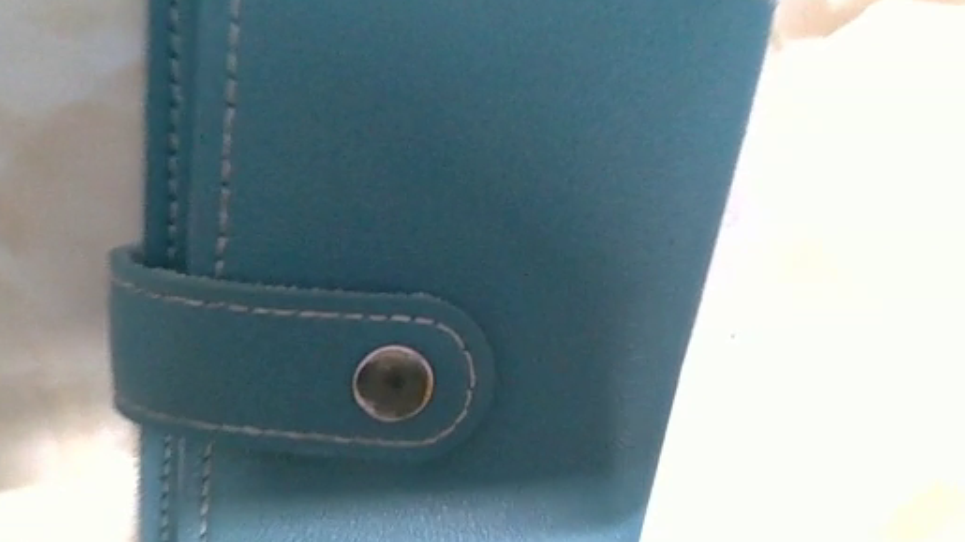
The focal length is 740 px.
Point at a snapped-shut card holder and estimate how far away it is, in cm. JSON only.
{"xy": [441, 197], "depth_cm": 8.8}
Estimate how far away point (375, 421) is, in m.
0.094
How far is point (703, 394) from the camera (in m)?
0.132
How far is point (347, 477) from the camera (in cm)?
10.0
